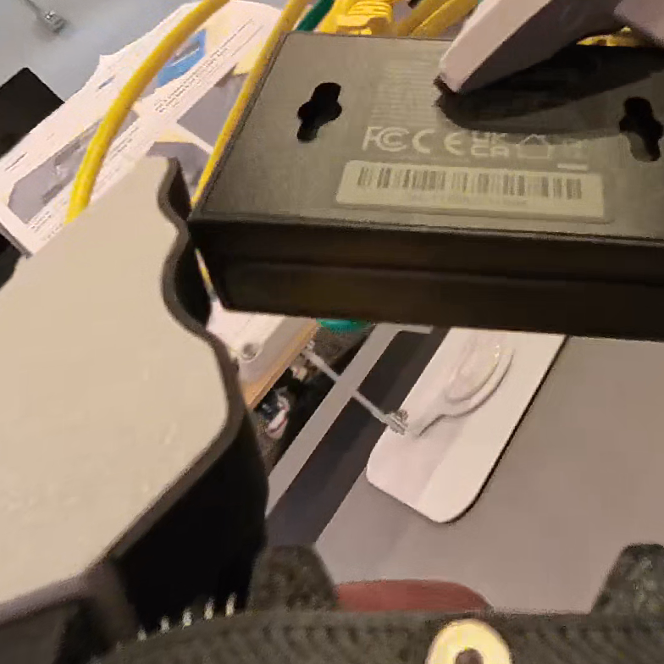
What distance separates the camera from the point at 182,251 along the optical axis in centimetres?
10.2

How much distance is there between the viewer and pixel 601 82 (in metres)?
0.111

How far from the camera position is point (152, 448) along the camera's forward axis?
7.8 cm

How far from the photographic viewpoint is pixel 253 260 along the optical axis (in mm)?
114

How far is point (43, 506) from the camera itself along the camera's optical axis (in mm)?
75

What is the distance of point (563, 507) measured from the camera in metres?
0.411

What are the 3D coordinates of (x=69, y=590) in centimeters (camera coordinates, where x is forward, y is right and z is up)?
(6.9, -2.0, -2.0)

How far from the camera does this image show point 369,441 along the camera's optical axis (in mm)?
663

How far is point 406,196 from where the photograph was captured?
0.104m

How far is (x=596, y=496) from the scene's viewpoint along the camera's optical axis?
0.393 metres
